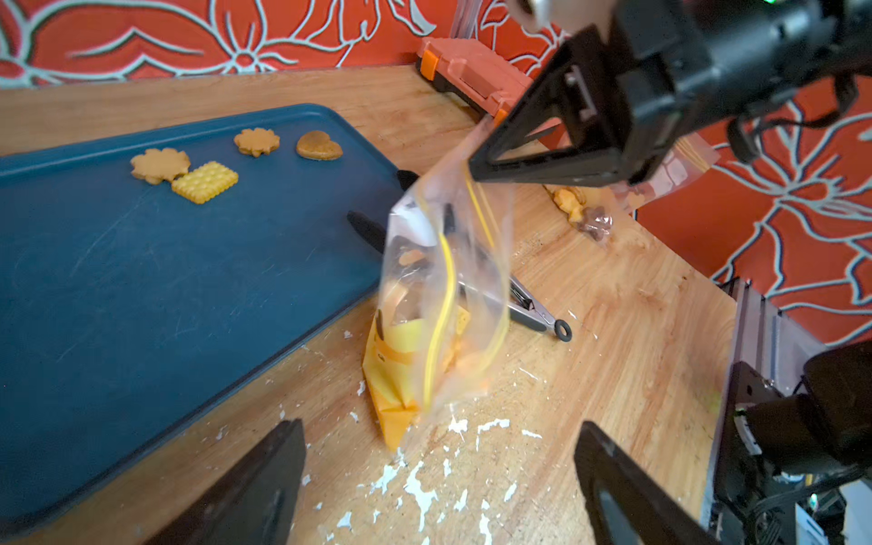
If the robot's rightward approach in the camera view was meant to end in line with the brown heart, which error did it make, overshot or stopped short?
overshot
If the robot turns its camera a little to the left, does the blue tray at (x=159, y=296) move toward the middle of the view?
yes
